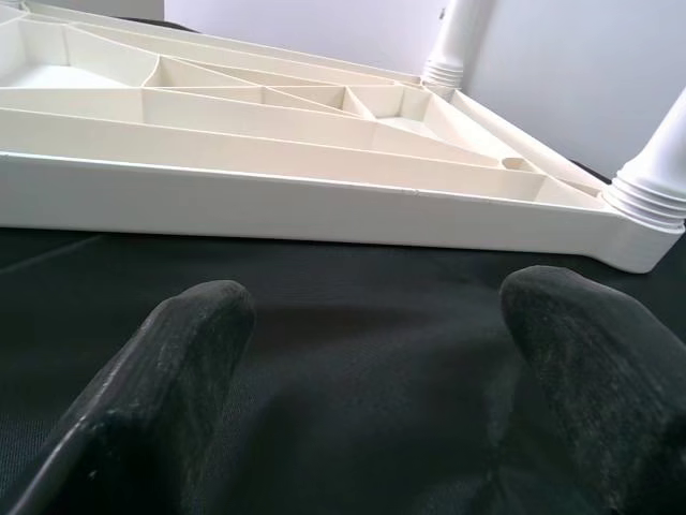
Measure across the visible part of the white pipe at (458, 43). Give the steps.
Real size ≈ 4.1 cm
Edge pixels: (438, 38), (471, 47)
Size in pixels = √((471 − 438)² + (47 − 38)²) = 34 px
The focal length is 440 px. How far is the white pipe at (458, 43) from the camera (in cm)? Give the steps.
Depth = focal length × real size / size in pixels = 440 × 4.1 / 34 = 53.1 cm
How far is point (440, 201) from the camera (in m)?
0.19
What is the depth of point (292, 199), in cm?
17.3
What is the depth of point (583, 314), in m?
0.07
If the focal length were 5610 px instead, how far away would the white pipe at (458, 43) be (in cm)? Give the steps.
Depth = focal length × real size / size in pixels = 5610 × 4.1 / 34 = 676.5 cm
